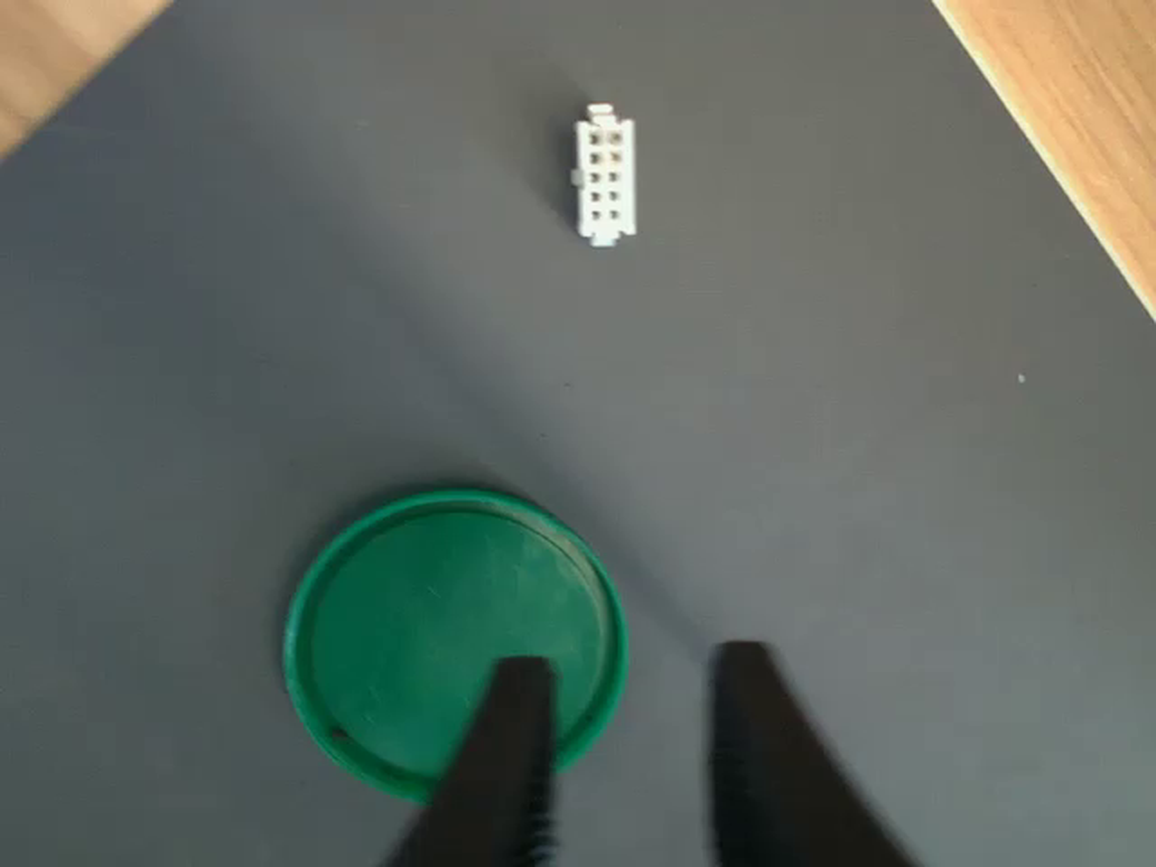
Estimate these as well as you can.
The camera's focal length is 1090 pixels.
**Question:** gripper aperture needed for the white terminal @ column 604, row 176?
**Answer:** ~1.4 centimetres

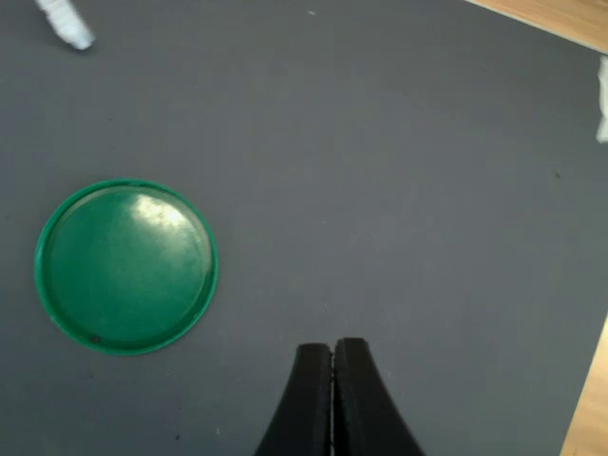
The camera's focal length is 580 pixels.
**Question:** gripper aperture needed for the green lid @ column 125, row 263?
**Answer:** ~8.4 centimetres

